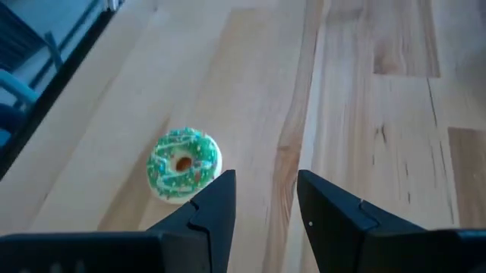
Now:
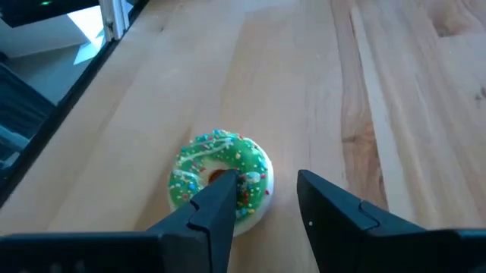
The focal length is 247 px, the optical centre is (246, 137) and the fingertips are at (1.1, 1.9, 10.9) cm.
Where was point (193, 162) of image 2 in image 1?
[166, 150]
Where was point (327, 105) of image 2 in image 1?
[275, 116]
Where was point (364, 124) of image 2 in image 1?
[296, 138]
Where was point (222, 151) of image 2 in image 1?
[188, 144]
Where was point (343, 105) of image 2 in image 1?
[286, 119]
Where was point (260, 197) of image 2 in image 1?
[207, 179]
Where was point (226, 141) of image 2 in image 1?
[192, 137]
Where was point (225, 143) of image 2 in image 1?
[191, 139]
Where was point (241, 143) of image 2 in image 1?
[202, 140]
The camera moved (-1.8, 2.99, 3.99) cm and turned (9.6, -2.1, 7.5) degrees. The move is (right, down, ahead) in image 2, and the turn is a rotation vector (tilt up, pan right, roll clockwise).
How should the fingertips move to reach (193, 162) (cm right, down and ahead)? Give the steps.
Match in image 1: (166, 150)
Lens distortion: small
With the camera's turn undone = (166, 150) rotated by (-9.6, 2.1, -7.5) degrees = (179, 202)
Shift in y = 202 - 162 = 40 px
Pixels from centre = 202 - 137 = 65 px
Depth = (focal length * move down - pixels from centre * move ahead) / shift = (247 * 2.99 - 65 * 3.99) / 40 = (738.53 - 259.35) / 40 = 479.18 / 40 = 12.0 cm
Right of the camera = (x - centre x) * depth / focal length = (193 - 246) * 12.0 / 247 = -2.6 cm
Down from the camera = (y - centre y) * depth / focal length = (162 - 137) * 12.0 / 247 = 1.2 cm
From the fingertips = (right, down, depth) - fingertips = (-2.6, 1.2, 12.0) - (1.1, 1.9, 10.9) = (-3.7, -0.7, 1.1) cm
If I closed now, would that point be between the fingertips? maybe
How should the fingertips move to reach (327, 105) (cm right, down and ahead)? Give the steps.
Match in image 1: (275, 116)
Lens distortion: small
With the camera's turn undone = (275, 116) rotated by (-9.6, 2.1, -7.5) degrees = (284, 153)
Shift in y = 153 - 105 = 48 px
Pixels from centre = 153 - 137 = 16 px
Depth = (focal length * move down - pixels from centre * move ahead) / shift = (247 * 2.99 - 16 * 3.99) / 48 = (738.53 - 63.84) / 48 = 674.69 / 48 = 14.1 cm
Right of the camera = (x - centre x) * depth / focal length = (327 - 246) * 14.1 / 247 = 4.6 cm
Down from the camera = (y - centre y) * depth / focal length = (105 - 137) * 14.1 / 247 = -1.8 cm
From the fingertips = (right, down, depth) - fingertips = (4.6, -1.8, 14.1) - (1.1, 1.9, 10.9) = (3.5, -3.7, 3.2) cm
If I closed now, would that point be between the fingertips? no
